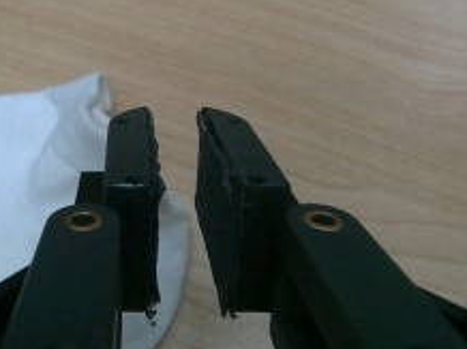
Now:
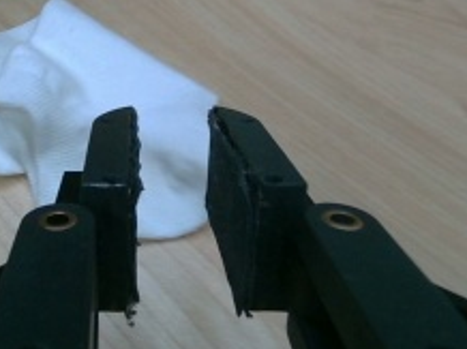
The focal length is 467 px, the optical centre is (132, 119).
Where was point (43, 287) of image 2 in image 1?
on the gripper
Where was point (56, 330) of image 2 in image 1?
on the gripper
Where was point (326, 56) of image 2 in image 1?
out of view
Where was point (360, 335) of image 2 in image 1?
on the gripper
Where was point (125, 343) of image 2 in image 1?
out of view
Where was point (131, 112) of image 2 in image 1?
on the gripper
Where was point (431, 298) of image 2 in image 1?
on the gripper
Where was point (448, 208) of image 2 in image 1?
out of view
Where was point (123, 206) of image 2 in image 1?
on the gripper
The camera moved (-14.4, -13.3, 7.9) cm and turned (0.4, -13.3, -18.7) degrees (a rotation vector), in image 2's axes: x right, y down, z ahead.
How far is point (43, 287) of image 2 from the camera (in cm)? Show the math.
Match in image 1: it moves with the camera, so can't triangulate
Depth ≈ 5.7 cm
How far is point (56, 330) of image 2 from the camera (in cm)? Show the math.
Match in image 1: it moves with the camera, so can't triangulate
Depth ≈ 5.1 cm
